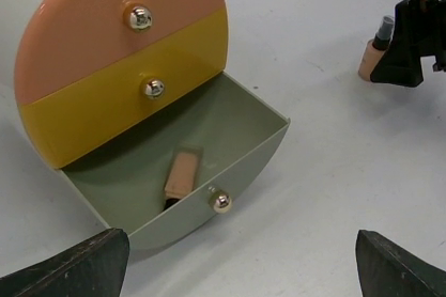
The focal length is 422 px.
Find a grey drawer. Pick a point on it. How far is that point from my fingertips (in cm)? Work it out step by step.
Where the fingertips would meet: pixel (240, 239), depth ≈ 14.9 cm
Grey drawer: pixel (124, 172), depth ≈ 47.0 cm
Forward = object depth - fingertip depth = 47.0 - 14.9 = 32.1 cm
Right of the fingertips ≈ -14.1 cm
Down from the fingertips ≈ -3.9 cm
Distance = √(forward² + right² + down²) = √(32.1² + (-14.1)² + (-3.9)²) = 35.3 cm
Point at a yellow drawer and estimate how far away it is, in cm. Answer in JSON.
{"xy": [124, 92], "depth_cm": 38.1}
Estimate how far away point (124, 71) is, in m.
0.364
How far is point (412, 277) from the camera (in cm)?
9.8
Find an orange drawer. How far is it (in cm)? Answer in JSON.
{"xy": [103, 12], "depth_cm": 31.3}
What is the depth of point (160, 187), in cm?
47.5
